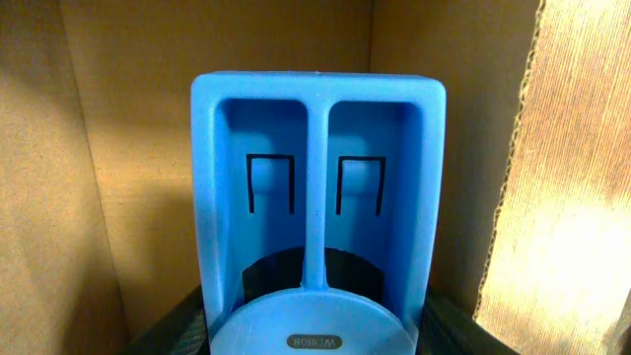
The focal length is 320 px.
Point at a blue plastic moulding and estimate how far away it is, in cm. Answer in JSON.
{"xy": [318, 143], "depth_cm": 6.0}
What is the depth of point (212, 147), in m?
0.060
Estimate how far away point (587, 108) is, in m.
0.181
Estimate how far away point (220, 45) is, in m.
0.141
